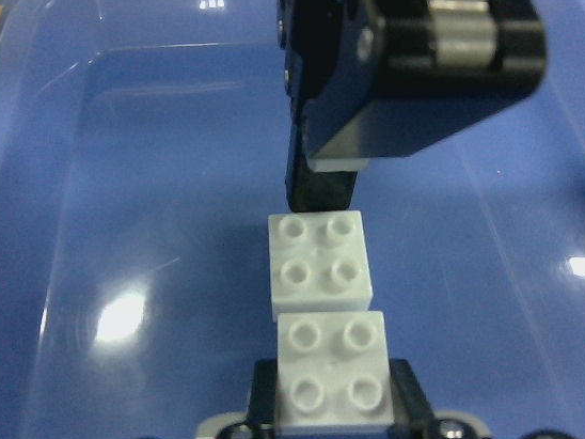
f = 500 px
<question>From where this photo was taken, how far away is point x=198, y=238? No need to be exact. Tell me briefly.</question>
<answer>From the lens, point x=198, y=238 is about 7in away.</answer>
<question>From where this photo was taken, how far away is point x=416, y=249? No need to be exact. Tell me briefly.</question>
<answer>From the lens, point x=416, y=249 is about 7in away.</answer>
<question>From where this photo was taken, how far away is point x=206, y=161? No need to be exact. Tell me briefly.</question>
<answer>From the lens, point x=206, y=161 is about 8in away.</answer>
